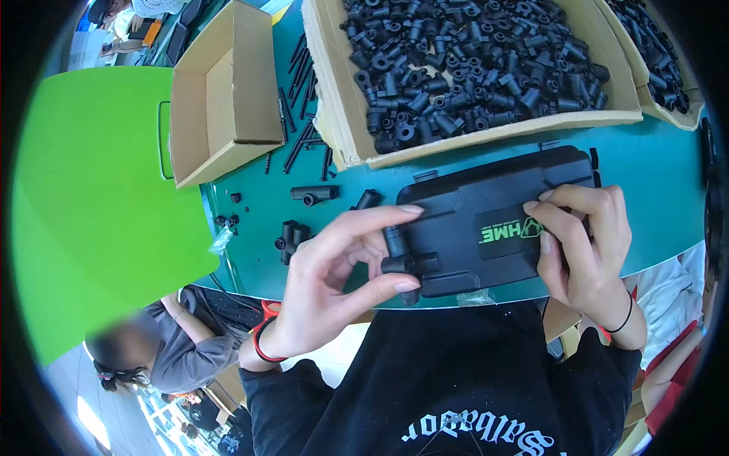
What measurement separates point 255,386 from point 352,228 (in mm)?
292

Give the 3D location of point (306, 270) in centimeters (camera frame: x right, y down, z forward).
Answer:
(-4.0, 3.0, 14.2)

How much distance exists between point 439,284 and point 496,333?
0.554 feet

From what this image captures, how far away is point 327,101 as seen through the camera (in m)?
0.148

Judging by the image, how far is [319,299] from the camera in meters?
0.148

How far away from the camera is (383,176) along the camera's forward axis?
205 mm

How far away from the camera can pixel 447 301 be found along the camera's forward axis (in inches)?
8.26

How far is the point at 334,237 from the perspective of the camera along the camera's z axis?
0.457ft

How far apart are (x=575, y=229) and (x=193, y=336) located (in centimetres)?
84.1

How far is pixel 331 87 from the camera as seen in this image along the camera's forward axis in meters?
0.145

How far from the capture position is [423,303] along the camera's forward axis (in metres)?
0.218

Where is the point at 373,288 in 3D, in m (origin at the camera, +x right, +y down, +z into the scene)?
(0.003, 0.043, 0.149)

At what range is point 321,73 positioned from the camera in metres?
0.145

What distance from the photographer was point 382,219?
0.453ft

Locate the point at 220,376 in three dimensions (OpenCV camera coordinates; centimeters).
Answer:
(-47.1, 48.8, 50.2)

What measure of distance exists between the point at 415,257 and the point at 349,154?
0.091m

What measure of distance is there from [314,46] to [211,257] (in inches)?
13.64
